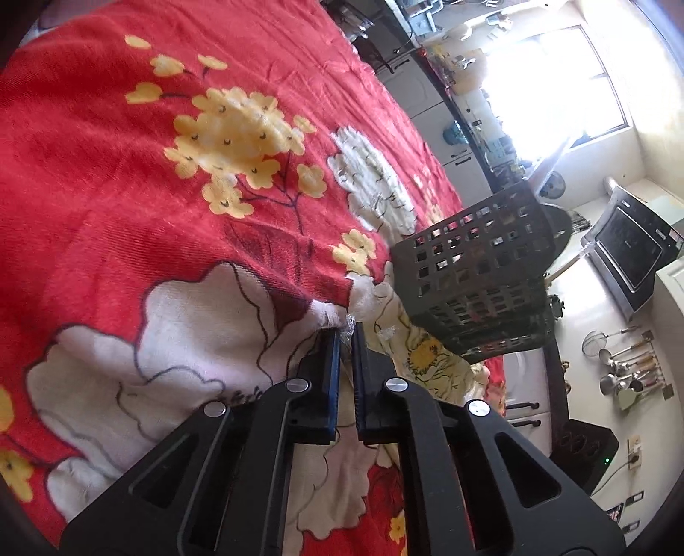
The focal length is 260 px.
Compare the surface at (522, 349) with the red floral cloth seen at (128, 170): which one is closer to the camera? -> red floral cloth seen at (128, 170)
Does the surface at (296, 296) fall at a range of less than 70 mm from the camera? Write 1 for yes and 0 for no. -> 0
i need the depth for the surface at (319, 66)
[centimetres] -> 21.1
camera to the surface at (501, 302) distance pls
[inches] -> 6.1
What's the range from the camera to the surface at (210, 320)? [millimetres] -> 70
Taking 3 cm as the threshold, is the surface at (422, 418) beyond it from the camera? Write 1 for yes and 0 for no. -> 1
